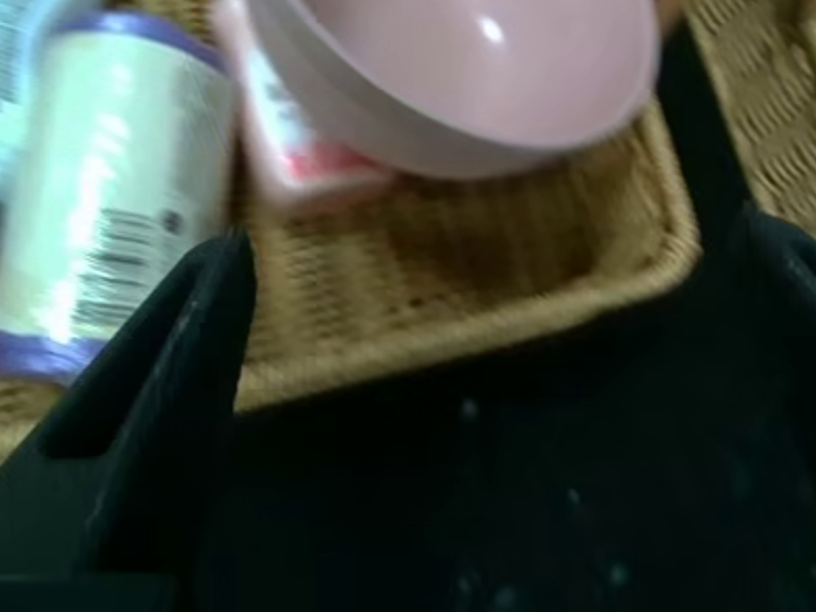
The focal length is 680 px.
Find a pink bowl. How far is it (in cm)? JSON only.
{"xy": [452, 3], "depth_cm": 25.7}
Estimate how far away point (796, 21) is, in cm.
29.5
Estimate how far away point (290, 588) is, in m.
0.243
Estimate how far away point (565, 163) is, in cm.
30.9
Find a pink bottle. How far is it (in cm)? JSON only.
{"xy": [313, 177], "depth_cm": 24.4}
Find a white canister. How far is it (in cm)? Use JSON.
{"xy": [119, 198], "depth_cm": 19.9}
